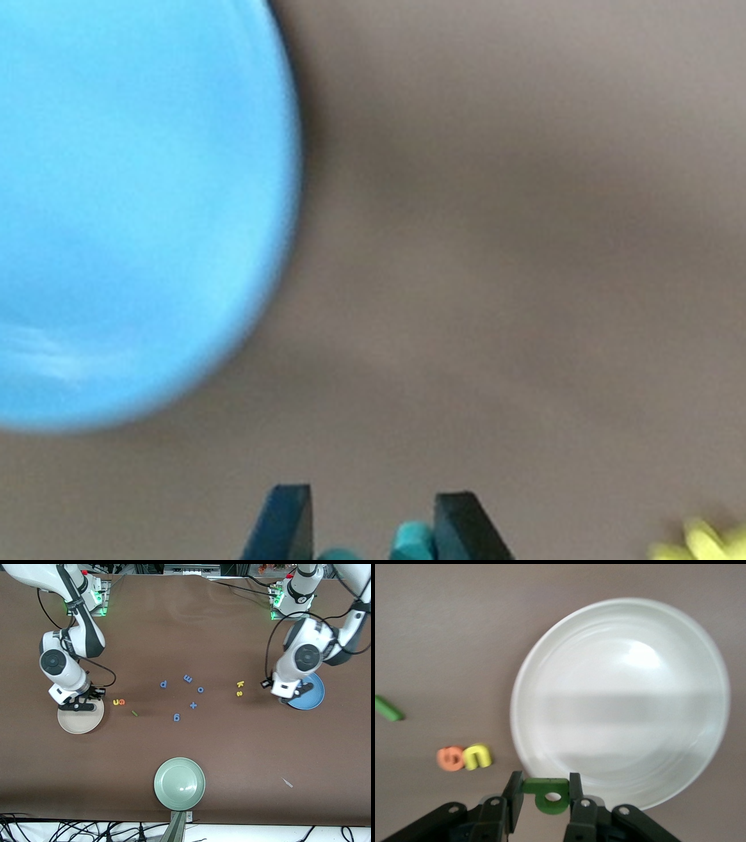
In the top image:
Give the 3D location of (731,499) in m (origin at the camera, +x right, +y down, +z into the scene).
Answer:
(0.113, 0.069, 0.277)

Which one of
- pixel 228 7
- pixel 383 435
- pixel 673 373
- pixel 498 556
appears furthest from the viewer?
pixel 383 435

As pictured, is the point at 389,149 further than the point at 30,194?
No

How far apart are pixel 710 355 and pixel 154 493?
0.643ft

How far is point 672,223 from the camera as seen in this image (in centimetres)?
25.0

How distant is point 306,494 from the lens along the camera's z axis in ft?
0.541

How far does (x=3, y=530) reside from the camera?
13.68 inches

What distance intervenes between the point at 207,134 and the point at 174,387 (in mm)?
93

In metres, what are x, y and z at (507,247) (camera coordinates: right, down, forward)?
(0.040, -0.010, 0.264)

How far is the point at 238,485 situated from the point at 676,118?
191 millimetres

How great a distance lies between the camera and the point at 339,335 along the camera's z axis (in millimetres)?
286

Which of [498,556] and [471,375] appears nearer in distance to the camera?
[498,556]

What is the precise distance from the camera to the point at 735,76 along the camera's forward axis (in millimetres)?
231

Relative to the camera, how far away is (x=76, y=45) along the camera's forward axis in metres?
0.264

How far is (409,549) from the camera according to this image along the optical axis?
5.92 inches

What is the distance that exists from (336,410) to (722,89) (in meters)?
0.156

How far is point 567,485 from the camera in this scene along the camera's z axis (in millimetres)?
288

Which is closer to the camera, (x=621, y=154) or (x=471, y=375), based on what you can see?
(x=621, y=154)

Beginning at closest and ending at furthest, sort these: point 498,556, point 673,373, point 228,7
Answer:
point 498,556 → point 228,7 → point 673,373

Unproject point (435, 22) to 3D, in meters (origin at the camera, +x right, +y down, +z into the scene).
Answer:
(0.017, -0.073, 0.244)

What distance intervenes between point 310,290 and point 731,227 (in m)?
0.128

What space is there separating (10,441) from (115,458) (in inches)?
1.59

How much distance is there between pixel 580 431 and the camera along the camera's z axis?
280 millimetres
